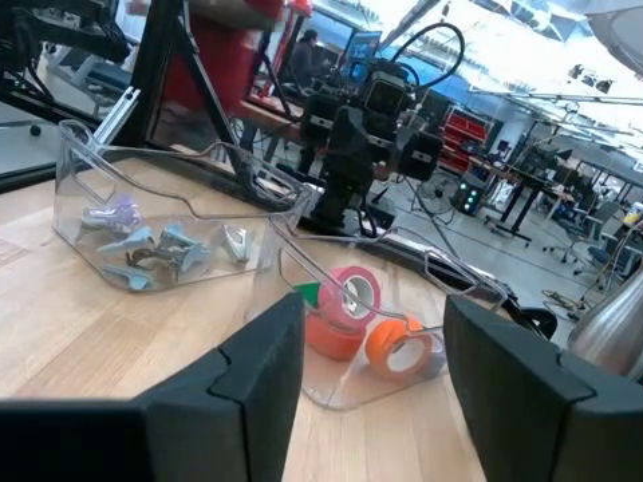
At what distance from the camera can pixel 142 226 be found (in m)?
0.43

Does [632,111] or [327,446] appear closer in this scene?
[327,446]

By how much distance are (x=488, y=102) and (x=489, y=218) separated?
1.25m

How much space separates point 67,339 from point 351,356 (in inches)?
9.62

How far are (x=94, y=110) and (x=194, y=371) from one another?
96.4cm

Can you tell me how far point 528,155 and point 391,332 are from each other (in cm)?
474.4

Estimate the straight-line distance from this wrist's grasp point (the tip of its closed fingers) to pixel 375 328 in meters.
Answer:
0.32

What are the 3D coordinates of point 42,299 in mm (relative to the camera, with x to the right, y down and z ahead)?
(-223, 47, 353)

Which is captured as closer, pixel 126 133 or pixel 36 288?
pixel 36 288

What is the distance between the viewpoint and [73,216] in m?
0.45

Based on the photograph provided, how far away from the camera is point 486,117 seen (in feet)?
15.07

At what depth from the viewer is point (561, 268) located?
4.21 metres

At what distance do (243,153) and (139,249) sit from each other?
34.7cm

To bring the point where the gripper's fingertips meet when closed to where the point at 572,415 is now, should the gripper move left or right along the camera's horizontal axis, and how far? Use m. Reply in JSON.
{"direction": "right", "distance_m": 0.019}

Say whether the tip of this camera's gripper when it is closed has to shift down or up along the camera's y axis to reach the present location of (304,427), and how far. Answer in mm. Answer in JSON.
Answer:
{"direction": "down", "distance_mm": 126}

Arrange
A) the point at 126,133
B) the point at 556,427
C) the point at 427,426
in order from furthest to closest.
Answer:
the point at 126,133 > the point at 427,426 > the point at 556,427

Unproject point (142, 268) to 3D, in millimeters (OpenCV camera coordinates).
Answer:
(-172, 27, 426)

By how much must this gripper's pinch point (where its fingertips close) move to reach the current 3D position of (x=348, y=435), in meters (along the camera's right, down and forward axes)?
(0.008, 0.137, 0.238)

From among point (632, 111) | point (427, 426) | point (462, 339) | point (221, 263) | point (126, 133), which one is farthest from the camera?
point (632, 111)

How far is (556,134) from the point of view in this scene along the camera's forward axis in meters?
4.44

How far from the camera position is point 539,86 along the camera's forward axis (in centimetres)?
442.7

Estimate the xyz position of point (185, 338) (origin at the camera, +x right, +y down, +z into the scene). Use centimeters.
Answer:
(-11.9, 8.5, 38.5)

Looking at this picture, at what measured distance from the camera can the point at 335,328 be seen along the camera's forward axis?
418mm

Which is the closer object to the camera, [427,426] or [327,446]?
[327,446]

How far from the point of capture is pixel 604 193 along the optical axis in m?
4.33

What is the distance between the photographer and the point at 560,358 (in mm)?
71

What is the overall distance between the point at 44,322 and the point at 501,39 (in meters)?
5.05
